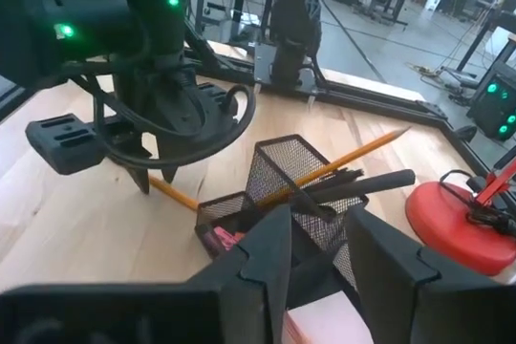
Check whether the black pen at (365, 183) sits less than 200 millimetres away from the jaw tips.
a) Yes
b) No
a)
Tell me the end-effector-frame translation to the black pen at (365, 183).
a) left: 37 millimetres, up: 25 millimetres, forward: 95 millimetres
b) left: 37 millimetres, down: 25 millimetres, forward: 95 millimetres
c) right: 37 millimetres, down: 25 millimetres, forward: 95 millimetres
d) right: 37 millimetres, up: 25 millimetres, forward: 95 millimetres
c)
